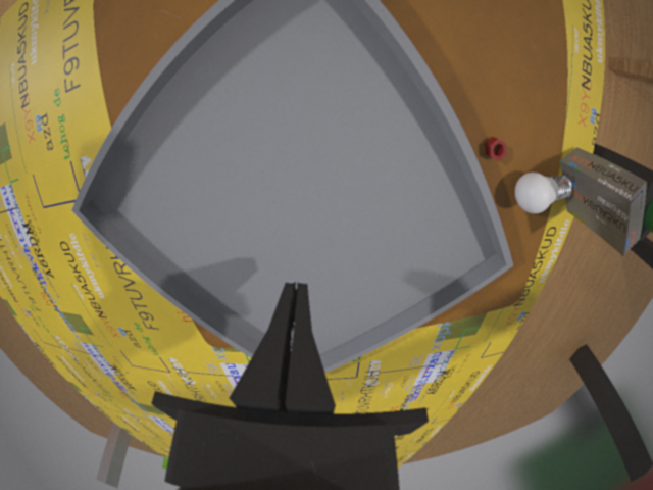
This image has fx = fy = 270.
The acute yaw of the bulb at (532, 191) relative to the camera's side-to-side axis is 13 deg.
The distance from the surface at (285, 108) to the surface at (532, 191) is 15.5 centimeters.
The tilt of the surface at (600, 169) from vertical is 0 deg.
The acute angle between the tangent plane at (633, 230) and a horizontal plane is 1 deg.
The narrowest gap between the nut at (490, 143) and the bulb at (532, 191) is 2.2 centimeters.
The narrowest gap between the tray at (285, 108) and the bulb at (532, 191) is 2.1 centimeters.
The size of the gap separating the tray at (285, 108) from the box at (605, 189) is 7.7 centimeters.
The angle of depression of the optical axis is 58 deg.
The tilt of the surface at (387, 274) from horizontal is 0 deg.
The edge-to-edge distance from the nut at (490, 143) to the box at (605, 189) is 6.3 centimeters.
